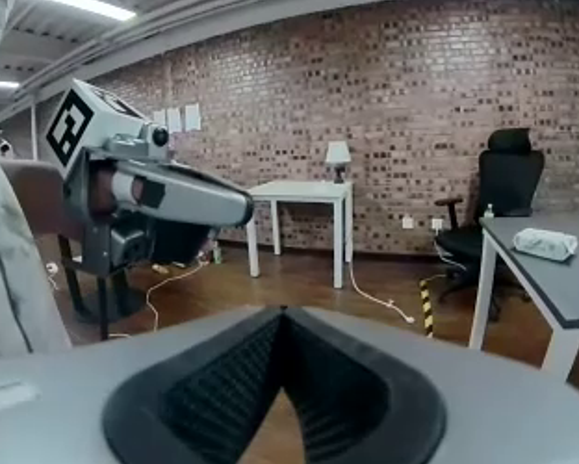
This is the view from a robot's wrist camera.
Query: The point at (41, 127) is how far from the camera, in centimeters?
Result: Roughly 420.5 cm.
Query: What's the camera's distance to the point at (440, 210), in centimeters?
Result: It's 220.6 cm away.
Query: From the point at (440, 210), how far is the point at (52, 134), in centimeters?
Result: Straight line: 250.5 cm.
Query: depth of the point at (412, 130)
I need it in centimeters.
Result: It's about 208.6 cm away.
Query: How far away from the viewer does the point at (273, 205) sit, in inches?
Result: 105.2 in or so.
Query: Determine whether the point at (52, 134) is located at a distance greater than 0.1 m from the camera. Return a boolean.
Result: True
